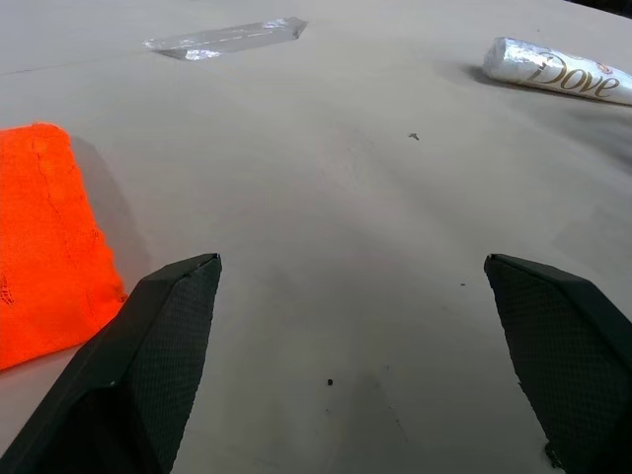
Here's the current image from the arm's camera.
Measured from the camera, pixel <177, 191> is 18.2 cm away.
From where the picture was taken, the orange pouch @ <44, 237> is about 13.9 cm away.
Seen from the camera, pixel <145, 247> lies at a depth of 15.6 cm.
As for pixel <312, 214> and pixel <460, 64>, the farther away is pixel <460, 64>.
